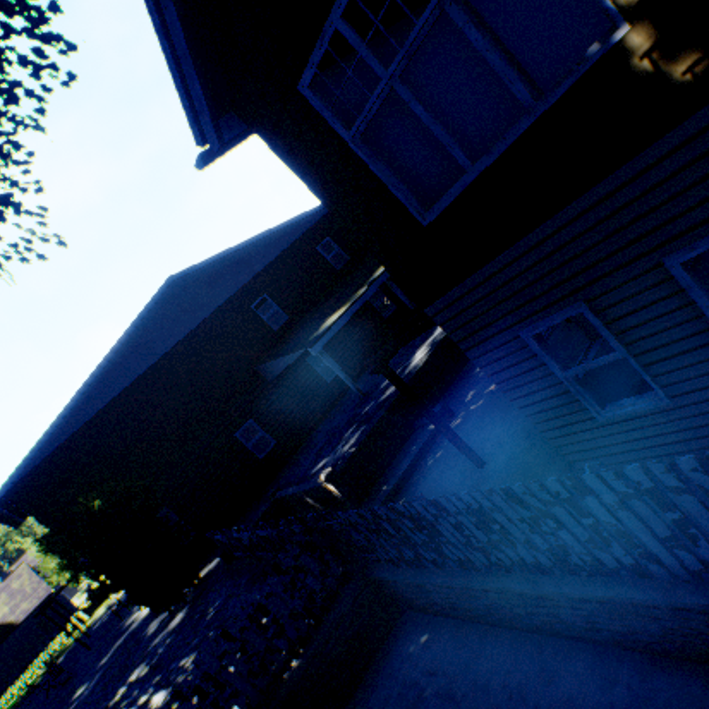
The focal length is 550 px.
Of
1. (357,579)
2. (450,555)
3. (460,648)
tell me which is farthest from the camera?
(357,579)

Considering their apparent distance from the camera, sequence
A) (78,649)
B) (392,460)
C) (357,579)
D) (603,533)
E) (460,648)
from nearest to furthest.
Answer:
(603,533), (460,648), (357,579), (392,460), (78,649)

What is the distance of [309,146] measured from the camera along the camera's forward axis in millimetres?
6908

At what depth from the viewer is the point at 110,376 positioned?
74.5 ft

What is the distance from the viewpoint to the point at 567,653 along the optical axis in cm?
563

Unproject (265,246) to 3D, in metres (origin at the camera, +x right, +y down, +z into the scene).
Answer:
(-4.21, -5.12, 27.52)

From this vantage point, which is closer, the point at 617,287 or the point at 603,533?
the point at 603,533

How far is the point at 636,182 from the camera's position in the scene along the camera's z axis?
478cm

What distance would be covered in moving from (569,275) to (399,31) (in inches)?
209

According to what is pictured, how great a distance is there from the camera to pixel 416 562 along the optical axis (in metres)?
7.34

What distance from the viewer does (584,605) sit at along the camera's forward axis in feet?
16.3

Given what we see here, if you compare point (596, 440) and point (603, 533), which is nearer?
point (603, 533)

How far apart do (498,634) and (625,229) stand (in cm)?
510

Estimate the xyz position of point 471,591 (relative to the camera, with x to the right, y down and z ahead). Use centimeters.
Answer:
(146, 295, 651)

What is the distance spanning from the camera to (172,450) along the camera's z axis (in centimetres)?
2273

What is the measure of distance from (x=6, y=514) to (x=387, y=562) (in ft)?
69.2

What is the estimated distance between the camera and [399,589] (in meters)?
8.32

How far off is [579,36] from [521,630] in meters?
10.9

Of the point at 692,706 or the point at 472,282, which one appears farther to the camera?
the point at 472,282

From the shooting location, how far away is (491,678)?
6205 millimetres

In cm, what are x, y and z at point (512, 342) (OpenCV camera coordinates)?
(205, -13, 697)

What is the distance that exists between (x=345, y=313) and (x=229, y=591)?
11374 millimetres

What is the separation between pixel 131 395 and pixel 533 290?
20021mm
